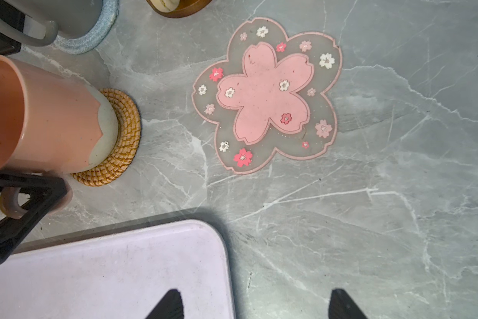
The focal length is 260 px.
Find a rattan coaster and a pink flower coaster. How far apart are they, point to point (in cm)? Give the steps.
Rattan coaster: at (96, 177), depth ≈ 28.4 cm
Pink flower coaster: at (257, 93), depth ≈ 26.1 cm
Difference across the image ≈ 19.4 cm
Depth difference = 28.4 − 26.1 = 2.3 cm
Straight-line distance = √(difference across the image² + depth difference²) = √(19.4² + 2.3²) = 19.5 cm
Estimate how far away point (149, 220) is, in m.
0.269
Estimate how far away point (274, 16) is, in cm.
27.2
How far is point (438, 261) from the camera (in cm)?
20.1
